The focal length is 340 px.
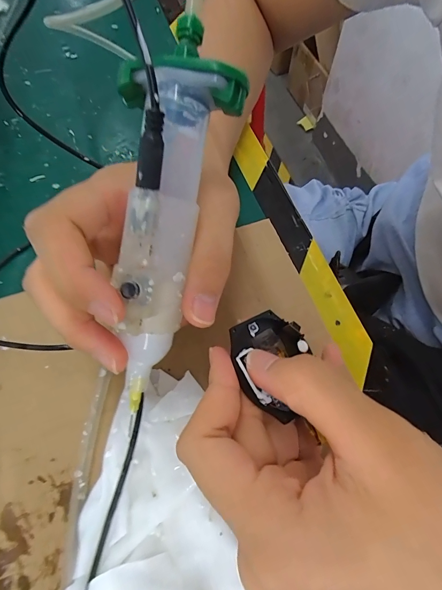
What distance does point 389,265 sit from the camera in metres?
0.372

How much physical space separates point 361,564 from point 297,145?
4.777 ft

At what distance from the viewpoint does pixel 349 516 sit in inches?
3.70

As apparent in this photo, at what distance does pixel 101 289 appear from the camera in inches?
4.61

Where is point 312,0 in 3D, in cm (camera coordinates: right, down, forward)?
(7.3, -23.5, 26.8)

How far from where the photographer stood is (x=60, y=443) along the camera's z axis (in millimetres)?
174

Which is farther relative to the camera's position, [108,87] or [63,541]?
[108,87]

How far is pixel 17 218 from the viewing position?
0.241 metres

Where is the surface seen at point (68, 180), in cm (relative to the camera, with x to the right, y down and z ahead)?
(-11.6, -8.7, 25.5)

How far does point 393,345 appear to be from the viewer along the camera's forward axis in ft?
1.050

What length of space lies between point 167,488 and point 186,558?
2.8 cm

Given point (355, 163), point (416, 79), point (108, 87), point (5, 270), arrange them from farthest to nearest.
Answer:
point (355, 163), point (416, 79), point (108, 87), point (5, 270)

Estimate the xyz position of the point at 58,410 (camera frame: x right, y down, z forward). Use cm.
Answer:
(-8.8, 6.2, 18.2)

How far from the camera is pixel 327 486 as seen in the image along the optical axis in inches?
3.90

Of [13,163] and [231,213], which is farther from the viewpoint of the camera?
[13,163]

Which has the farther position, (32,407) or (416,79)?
(416,79)

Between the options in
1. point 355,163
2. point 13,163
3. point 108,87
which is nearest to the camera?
point 13,163

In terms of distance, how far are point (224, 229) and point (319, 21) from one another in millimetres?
246

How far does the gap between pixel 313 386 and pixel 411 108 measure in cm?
98.9

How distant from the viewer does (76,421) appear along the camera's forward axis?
179 mm

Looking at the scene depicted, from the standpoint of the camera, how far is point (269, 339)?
0.502 ft

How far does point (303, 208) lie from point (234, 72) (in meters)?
0.314

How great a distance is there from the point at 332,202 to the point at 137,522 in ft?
1.331
